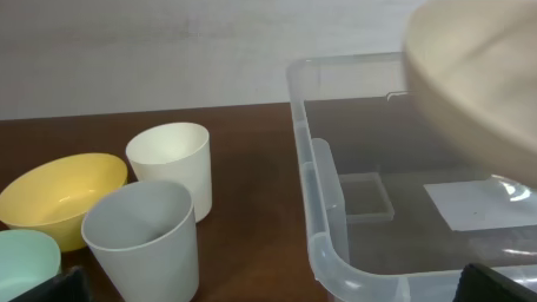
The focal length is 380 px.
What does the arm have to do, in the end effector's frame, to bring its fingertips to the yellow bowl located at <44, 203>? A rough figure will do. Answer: 25 cm left, 15 cm down and 26 cm forward
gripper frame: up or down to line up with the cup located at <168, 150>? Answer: down
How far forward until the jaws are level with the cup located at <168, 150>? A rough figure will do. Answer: 27 cm
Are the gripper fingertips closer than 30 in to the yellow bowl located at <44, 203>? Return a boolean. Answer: true
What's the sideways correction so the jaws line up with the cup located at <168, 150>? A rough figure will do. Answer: 11 cm left
